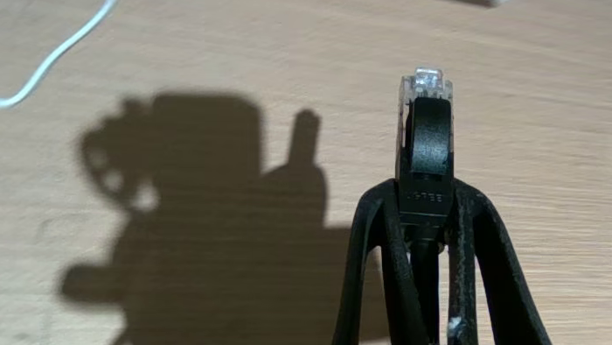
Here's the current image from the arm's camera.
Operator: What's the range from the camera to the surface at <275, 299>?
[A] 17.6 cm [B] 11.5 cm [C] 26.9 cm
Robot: C
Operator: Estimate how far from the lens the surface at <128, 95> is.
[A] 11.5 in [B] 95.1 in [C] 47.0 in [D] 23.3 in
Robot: A
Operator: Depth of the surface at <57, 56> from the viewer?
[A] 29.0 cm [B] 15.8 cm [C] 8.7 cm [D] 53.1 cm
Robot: A
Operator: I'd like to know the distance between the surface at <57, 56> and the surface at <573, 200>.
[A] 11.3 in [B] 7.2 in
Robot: A
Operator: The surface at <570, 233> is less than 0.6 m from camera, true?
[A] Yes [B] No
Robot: A
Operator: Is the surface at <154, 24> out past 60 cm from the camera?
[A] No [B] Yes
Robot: A
